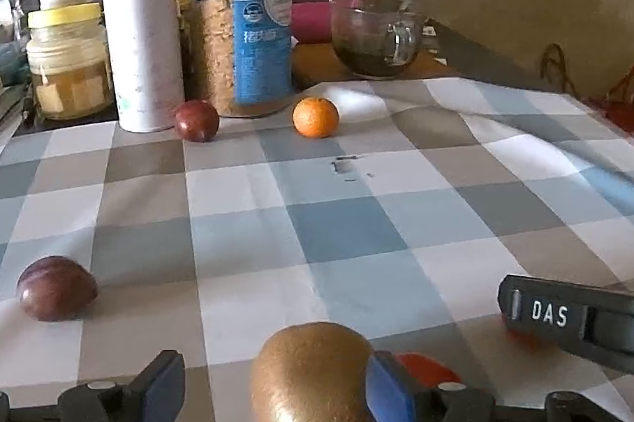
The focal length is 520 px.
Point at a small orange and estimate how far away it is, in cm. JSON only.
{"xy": [313, 117], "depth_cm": 42.2}
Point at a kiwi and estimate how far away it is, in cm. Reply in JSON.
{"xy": [313, 416], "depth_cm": 17.4}
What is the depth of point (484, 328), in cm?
25.3
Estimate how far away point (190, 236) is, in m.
0.32
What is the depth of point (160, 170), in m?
0.39
